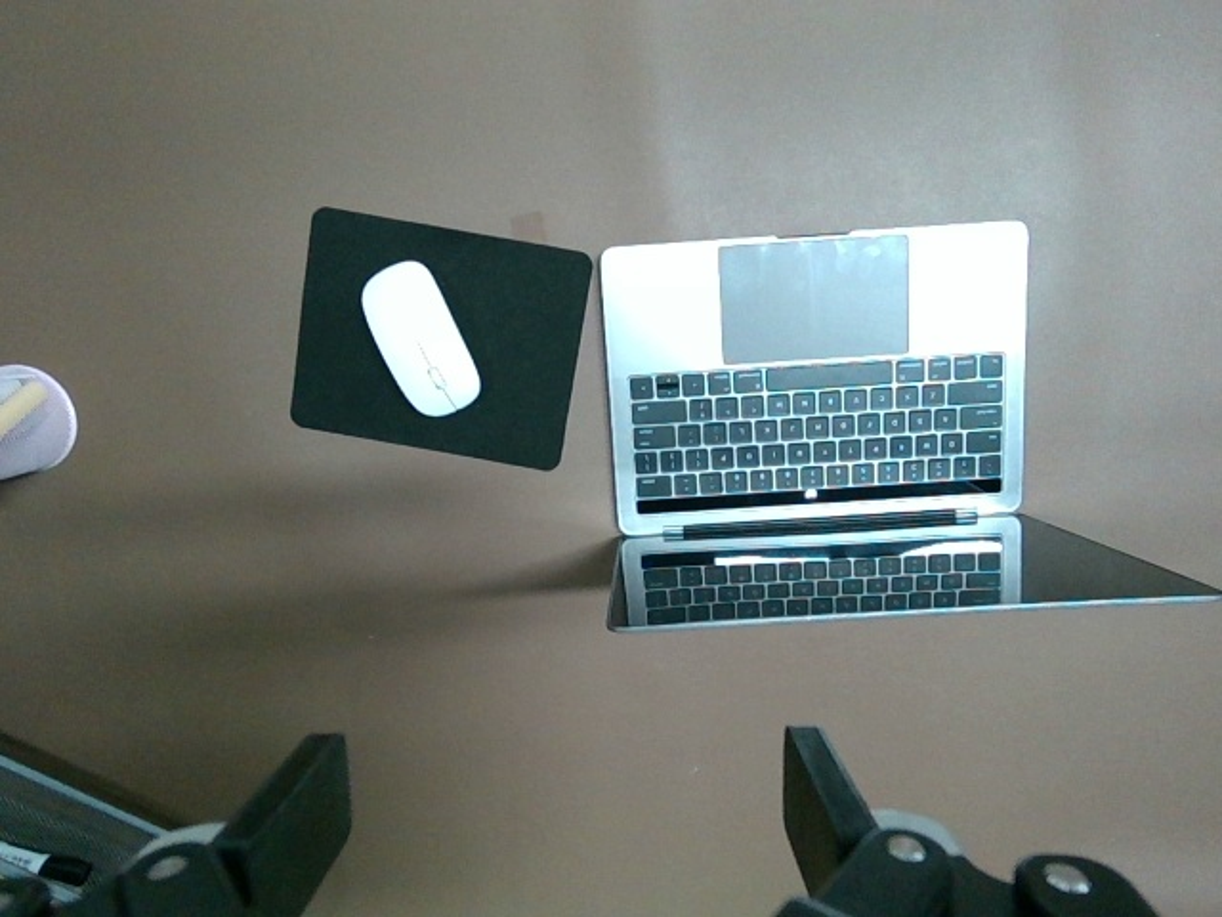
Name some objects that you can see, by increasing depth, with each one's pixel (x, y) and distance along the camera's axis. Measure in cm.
1. white computer mouse: [407, 316]; 52.2 cm
2. silver laptop: [852, 392]; 53.9 cm
3. black mouse pad: [518, 306]; 53.9 cm

